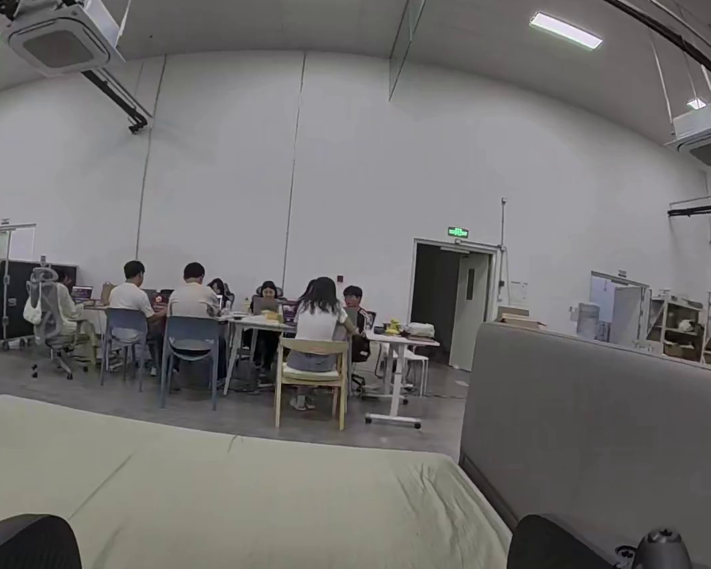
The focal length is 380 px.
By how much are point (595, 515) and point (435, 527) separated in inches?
16.37

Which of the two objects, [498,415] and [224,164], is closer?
[498,415]

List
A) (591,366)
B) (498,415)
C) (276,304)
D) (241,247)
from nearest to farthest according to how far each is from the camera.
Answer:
1. (591,366)
2. (498,415)
3. (276,304)
4. (241,247)

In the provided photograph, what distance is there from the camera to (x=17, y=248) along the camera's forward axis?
5.538m

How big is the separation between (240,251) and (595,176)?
7210 millimetres

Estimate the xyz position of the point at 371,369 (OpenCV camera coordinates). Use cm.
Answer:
(24.7, 119.4, 534.6)

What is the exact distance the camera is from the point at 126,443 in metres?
1.021

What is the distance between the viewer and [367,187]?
6359 mm

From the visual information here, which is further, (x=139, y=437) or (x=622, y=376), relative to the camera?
(x=139, y=437)

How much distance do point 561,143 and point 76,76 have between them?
9.863 metres

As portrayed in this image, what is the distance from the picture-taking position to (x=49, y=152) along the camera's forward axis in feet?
18.583

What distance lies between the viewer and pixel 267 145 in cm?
617.8

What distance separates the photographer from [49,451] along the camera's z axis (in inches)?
32.43

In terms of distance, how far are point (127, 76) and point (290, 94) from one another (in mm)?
3294

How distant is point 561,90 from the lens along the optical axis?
6.566 metres

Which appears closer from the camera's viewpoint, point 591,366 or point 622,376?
point 622,376

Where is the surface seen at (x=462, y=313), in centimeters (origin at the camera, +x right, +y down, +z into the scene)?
(206.0, 51.7, 720.3)

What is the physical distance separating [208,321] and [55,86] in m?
7.253

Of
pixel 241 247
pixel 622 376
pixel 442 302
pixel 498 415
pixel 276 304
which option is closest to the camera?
pixel 622 376

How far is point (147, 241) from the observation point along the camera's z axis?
5.864 meters

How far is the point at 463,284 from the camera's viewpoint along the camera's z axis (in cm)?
725.1

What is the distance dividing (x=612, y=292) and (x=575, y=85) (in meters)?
4.182

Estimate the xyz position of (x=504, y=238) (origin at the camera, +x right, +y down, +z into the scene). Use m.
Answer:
(2.681, -0.871, 6.643)
